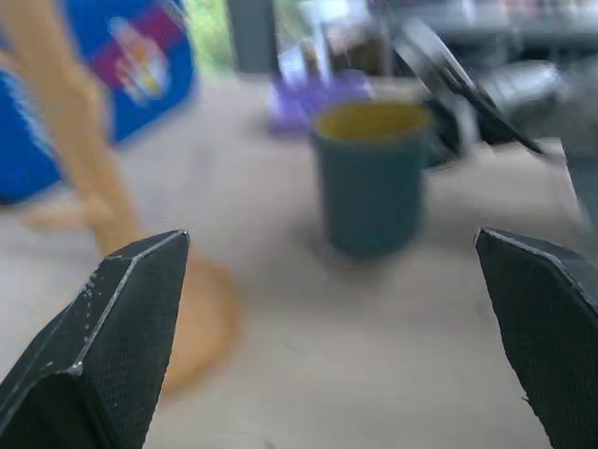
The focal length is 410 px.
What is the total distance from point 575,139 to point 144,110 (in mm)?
493

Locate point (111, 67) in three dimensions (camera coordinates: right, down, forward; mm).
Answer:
(-223, -187, 480)

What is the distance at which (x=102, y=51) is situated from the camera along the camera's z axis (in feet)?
1.522

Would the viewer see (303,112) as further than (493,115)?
Yes

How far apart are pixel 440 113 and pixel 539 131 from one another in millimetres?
85

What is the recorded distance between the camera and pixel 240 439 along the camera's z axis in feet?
0.715

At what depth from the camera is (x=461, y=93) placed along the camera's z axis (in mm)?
290

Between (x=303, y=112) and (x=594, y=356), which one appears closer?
(x=594, y=356)

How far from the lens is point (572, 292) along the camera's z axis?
0.222 ft

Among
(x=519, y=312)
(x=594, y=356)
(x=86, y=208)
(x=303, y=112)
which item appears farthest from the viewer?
(x=303, y=112)

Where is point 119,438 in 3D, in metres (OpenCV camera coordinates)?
(-0.028, 0.034, 0.064)

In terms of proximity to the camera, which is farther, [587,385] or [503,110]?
[503,110]

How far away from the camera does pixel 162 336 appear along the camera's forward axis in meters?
0.082

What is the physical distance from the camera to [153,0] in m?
0.519

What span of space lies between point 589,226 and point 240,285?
0.282m

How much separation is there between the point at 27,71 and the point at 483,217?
33.2 cm

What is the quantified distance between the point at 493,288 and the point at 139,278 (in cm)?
7.6

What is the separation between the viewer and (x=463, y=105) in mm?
295

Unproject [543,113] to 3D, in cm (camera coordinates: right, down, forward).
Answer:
(18.9, -8.6, 31.5)

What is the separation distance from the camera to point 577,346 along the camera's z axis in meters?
0.066

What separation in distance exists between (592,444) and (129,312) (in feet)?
0.249

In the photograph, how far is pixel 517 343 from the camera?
0.085 m

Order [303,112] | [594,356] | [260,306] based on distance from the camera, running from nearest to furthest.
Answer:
[594,356] → [260,306] → [303,112]
